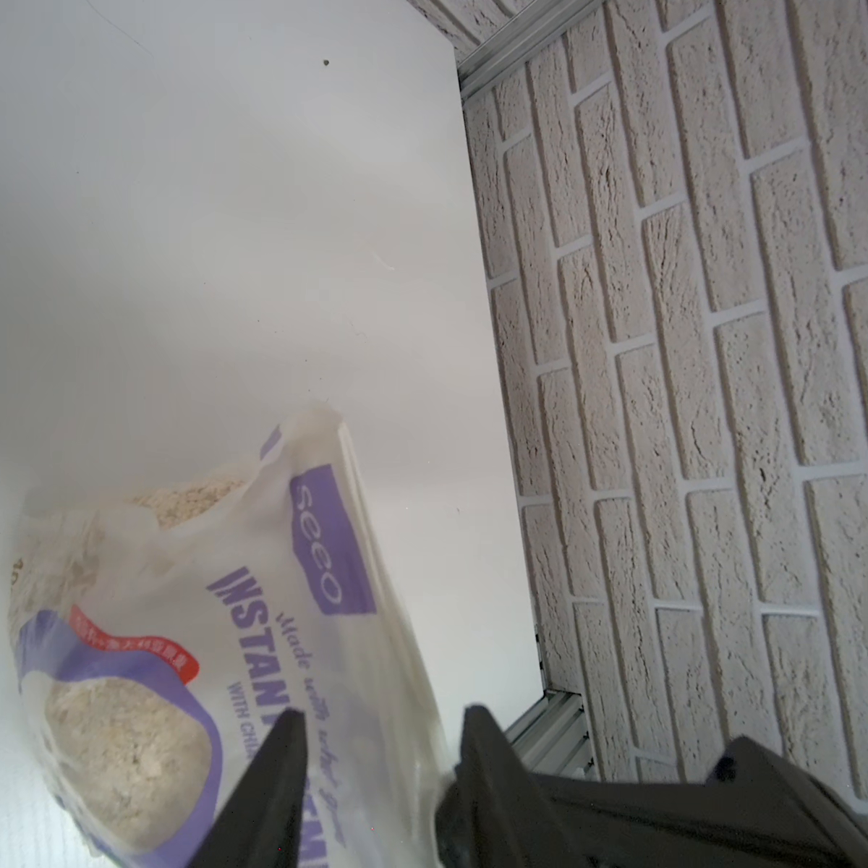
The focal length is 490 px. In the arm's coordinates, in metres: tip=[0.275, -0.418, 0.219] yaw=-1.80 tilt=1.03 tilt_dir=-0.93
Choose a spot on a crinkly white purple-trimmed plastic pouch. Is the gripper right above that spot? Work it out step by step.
Crinkly white purple-trimmed plastic pouch: at (248, 640)
Where the gripper would land: (262, 685)
Offset right in the image ≈ -0.002 m
Offset up in the image ≈ 0.010 m
Image right, in the arm's axes = (cos(yaw), sin(yaw)) = (cos(-1.80), sin(-1.80)) = (-0.227, -0.974)
Image up, in the arm's axes = (-sin(yaw), cos(yaw)) = (0.974, -0.227)
Move = offset right · image right + offset up · image up = -0.002 · (-0.227, -0.974) + 0.010 · (0.974, -0.227) = (0.010, 0.000) m
New position = tip + move = (0.275, -0.418) + (0.010, 0.000) = (0.285, -0.418) m
Distance to move = √(0.010² + 0.000²) = 0.010 m
Lined up (within 0.02 m)? 0.010 < 0.02, so yes
